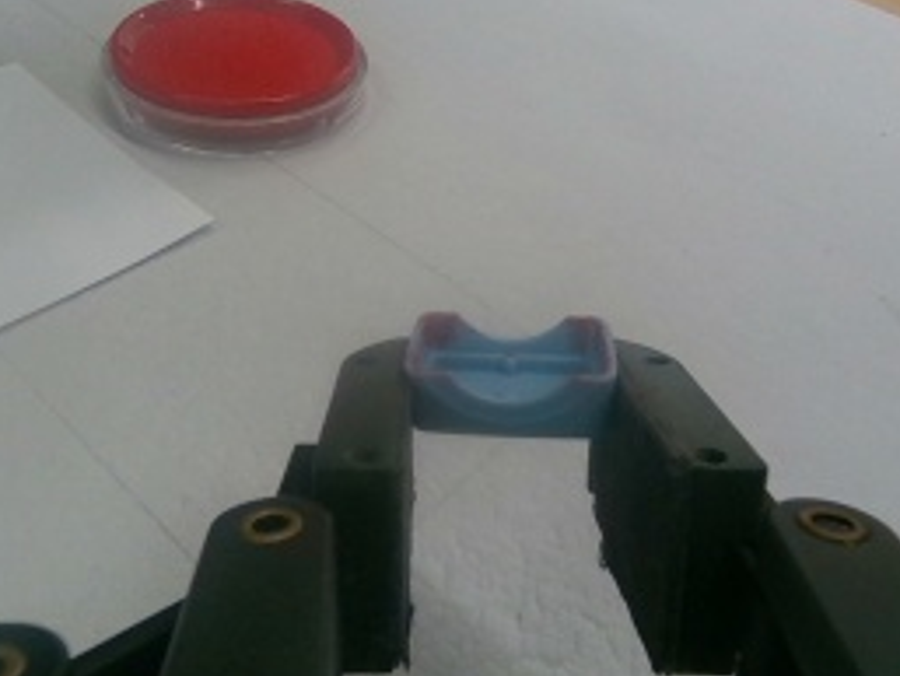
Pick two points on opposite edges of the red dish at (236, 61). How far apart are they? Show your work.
True span ≈ 7.6 cm
Edges: (106, 68), (365, 68)
Apparent span = 365 - 106 = 259 px
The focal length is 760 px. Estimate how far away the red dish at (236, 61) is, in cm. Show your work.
Depth = focal length × true span / apparent span = 760 × 7.6 / 259 = 22.3 cm
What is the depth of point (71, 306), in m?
0.173
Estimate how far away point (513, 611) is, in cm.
13.6
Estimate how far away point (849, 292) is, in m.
0.211
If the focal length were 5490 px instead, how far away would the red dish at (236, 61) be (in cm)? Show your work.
Depth = focal length × true span / apparent span = 5490 × 7.6 / 259 = 161.1 cm
